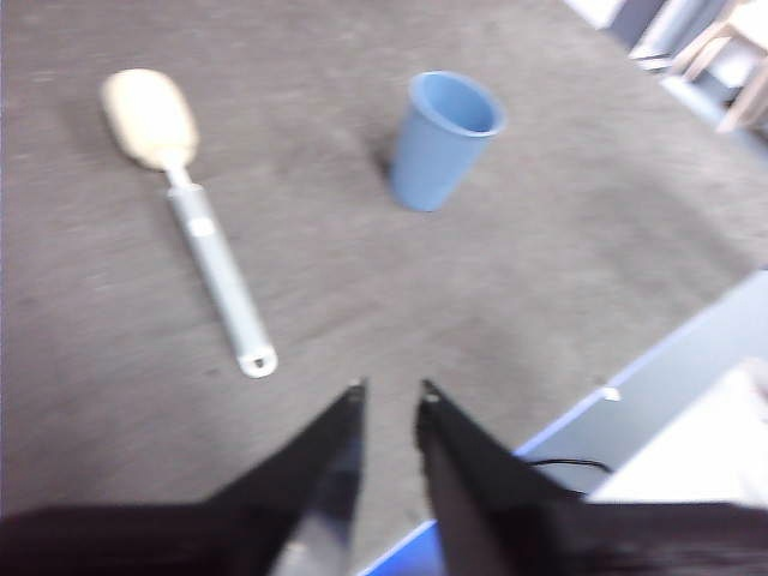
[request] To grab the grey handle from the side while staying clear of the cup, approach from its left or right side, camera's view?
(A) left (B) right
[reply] (A)
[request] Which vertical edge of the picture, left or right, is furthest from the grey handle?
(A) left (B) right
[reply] (B)
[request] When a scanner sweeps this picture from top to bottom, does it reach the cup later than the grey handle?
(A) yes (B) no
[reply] (B)
